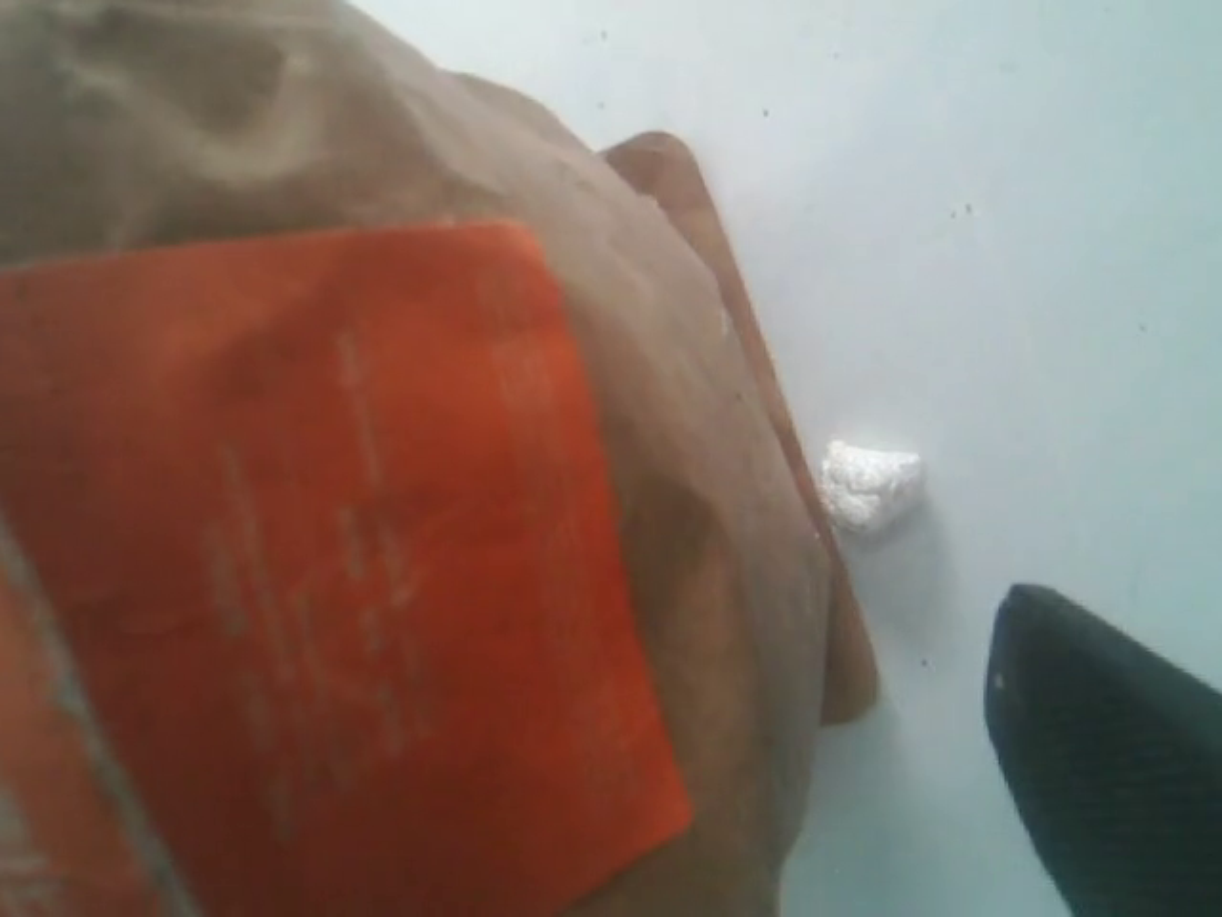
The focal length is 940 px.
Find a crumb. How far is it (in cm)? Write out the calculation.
Pixel: (869, 484)
Endpoints: (820, 482), (919, 499)
Apparent span = sqrt((919 - 820)**2 + (499 - 482)**2) = 100 px
Actual span ~ 1.8 cm
Depth = focal length * actual span / apparent span = 940 * 1.8 / 100 = 16.9 cm
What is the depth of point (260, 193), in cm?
6.7
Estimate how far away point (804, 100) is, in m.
0.178
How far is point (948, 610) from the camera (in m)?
0.178
